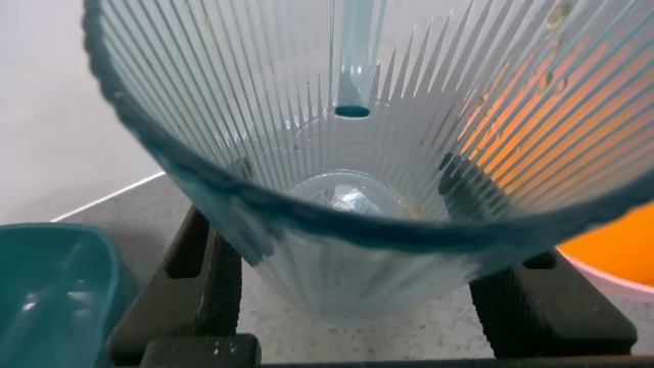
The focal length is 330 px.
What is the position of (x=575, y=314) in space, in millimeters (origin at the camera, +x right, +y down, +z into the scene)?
(51, 26, 65)

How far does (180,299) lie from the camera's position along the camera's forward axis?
0.224 feet

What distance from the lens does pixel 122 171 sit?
0.380 m

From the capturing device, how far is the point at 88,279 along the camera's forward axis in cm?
31.1

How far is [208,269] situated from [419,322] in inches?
8.01

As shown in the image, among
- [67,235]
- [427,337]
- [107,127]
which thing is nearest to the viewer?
[427,337]

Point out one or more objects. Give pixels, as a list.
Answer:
- cup (357, 276)

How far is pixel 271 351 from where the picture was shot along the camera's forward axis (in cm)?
25.1

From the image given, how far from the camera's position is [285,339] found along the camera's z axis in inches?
9.97

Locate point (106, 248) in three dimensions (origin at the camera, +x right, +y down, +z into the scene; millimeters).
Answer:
(-162, 50, 248)

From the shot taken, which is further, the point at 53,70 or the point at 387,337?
the point at 53,70

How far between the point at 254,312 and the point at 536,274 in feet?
0.789

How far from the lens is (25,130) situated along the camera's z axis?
12.25 inches

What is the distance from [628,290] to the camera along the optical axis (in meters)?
0.163

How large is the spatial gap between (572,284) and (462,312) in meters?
0.182

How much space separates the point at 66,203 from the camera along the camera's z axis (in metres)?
0.390

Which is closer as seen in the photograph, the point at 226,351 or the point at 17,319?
the point at 226,351

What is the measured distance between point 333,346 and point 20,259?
0.291m
